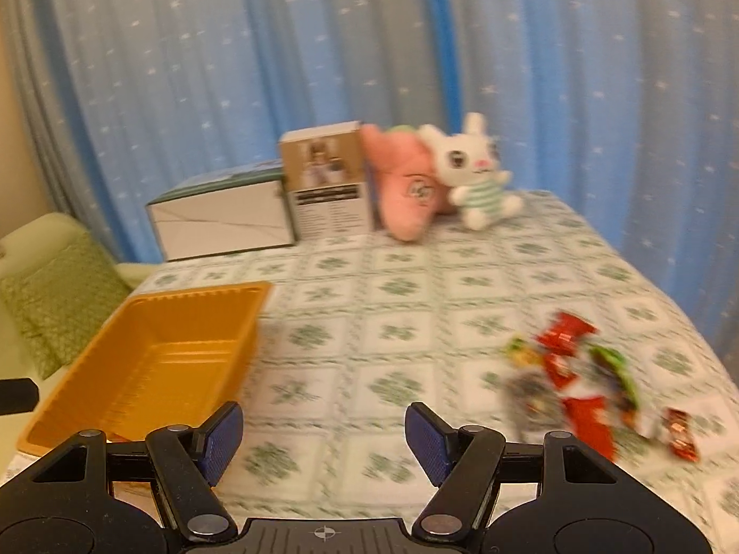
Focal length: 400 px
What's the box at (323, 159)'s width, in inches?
about 5.4 in
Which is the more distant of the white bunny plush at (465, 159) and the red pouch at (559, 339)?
the white bunny plush
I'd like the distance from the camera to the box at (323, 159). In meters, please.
about 0.613 m
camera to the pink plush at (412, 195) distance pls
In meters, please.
about 0.614 m
